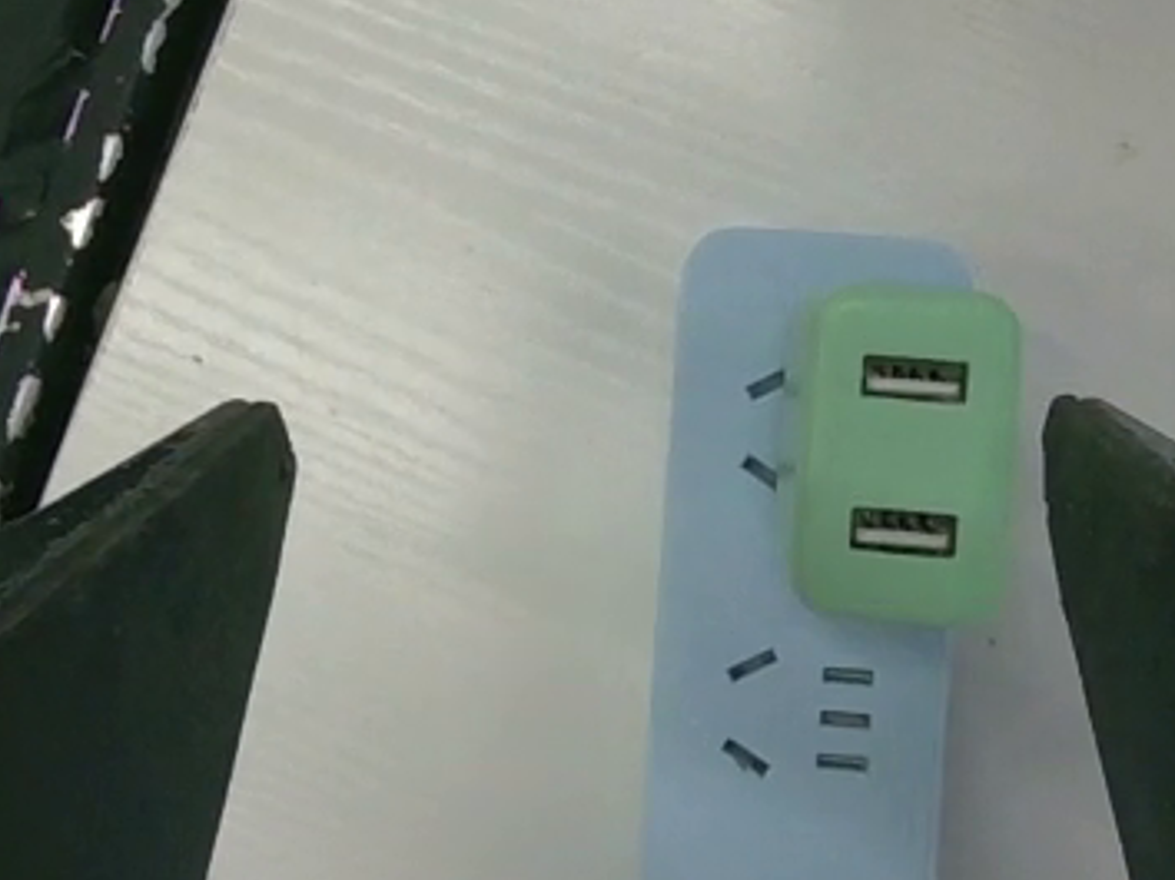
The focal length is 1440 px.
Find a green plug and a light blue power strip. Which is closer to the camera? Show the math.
Green plug: at (911, 350), depth ≈ 17.0 cm
Light blue power strip: at (791, 815), depth ≈ 21.4 cm
Compare the depths: 17.0 < 21.4
Closer to the camera: green plug
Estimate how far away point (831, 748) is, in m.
0.214
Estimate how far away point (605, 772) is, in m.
0.246
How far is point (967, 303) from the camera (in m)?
0.170
